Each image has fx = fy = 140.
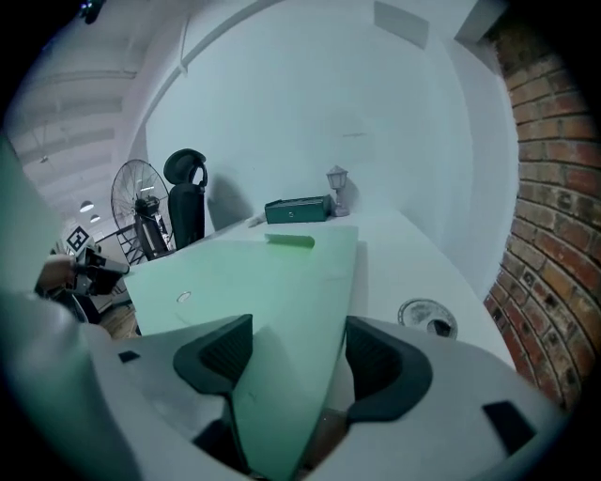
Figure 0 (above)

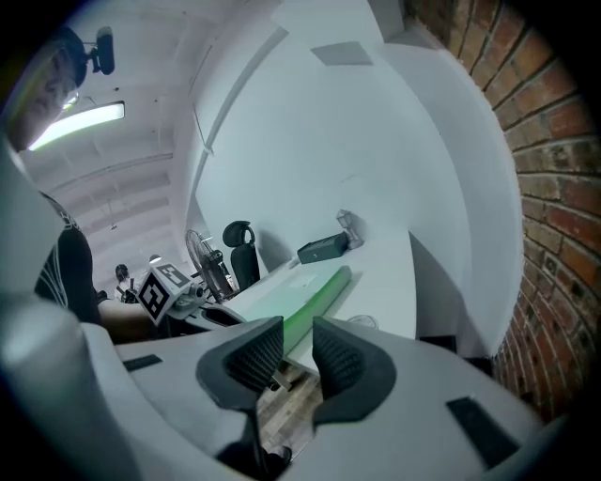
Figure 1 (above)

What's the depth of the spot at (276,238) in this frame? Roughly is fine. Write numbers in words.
one hundred one centimetres
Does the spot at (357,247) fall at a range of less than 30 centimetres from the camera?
no
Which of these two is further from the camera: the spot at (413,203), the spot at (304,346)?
the spot at (413,203)
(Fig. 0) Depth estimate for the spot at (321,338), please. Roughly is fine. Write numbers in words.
nine centimetres
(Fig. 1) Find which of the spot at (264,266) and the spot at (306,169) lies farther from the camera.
the spot at (264,266)
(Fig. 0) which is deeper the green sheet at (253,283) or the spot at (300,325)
the green sheet at (253,283)
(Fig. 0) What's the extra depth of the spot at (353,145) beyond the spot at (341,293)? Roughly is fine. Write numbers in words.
thirty-three centimetres
